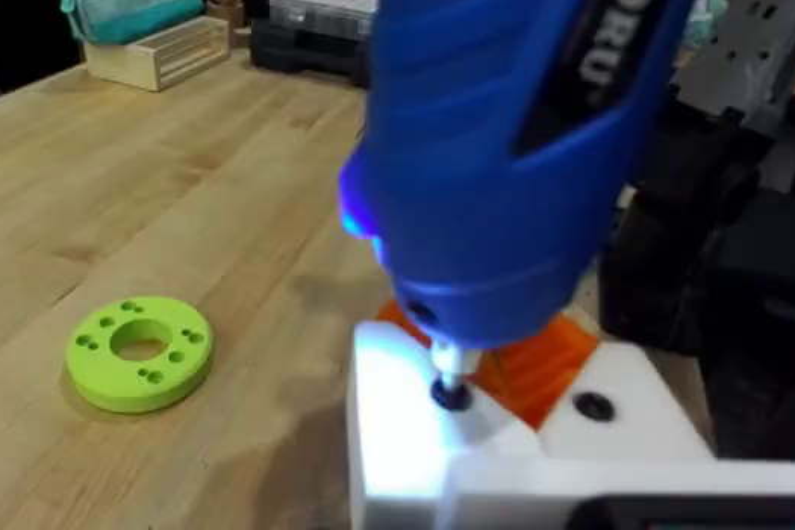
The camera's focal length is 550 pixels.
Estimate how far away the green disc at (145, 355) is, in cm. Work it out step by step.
Physical size: about 8.7 cm
Endpoints: (67, 355), (211, 355)
Size in the image = 211 - 67 = 144 px
Distance from the camera = focal length * physical size / size in the image = 550 * 8.7 / 144 = 33.2 cm
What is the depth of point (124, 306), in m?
0.377
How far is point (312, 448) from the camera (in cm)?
32.5
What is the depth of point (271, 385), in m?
0.359
